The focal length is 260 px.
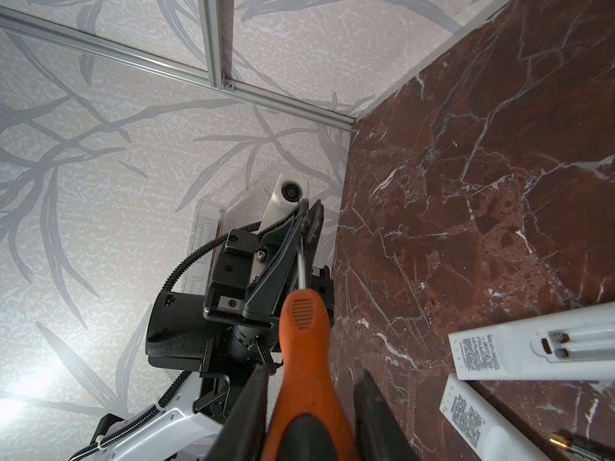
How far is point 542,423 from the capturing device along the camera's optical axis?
0.773ft

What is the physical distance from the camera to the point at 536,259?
26.0 centimetres

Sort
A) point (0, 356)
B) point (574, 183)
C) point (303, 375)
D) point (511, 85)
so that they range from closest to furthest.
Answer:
point (303, 375), point (574, 183), point (511, 85), point (0, 356)

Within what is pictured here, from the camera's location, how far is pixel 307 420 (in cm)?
6.6

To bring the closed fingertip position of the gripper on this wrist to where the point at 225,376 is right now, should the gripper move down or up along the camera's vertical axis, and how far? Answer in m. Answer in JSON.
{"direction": "down", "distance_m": 0.085}

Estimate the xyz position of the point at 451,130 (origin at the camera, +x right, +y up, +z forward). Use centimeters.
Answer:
(21.7, 14.2, 39.3)

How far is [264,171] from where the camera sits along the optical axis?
763 mm

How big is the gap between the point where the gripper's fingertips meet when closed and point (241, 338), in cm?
15.5

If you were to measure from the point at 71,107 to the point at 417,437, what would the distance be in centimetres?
95.8

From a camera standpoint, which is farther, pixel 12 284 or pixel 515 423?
pixel 12 284

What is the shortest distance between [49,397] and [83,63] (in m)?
0.775

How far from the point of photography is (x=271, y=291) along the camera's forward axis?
17.4 cm

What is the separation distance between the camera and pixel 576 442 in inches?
8.19

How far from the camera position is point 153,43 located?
0.609 m

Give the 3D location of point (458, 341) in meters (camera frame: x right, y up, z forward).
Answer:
(0.181, -0.125, 0.310)

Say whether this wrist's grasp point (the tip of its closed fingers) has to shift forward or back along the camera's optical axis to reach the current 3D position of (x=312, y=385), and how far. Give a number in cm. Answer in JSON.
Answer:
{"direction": "back", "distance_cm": 2.0}

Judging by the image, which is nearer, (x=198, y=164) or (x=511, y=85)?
(x=511, y=85)

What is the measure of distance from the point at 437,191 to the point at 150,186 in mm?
678

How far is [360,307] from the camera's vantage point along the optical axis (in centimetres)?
57.0

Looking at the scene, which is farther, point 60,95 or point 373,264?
point 60,95

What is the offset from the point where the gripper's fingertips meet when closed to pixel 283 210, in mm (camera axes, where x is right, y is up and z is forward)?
(-23, 69, 162)

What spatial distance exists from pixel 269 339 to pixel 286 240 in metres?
0.103

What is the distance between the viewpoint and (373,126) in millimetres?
639

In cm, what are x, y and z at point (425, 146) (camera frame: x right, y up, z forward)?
(20.1, 13.4, 44.5)

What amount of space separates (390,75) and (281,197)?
485 mm

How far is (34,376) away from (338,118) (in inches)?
39.83

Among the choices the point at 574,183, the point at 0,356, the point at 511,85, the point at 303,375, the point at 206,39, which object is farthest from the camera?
the point at 0,356
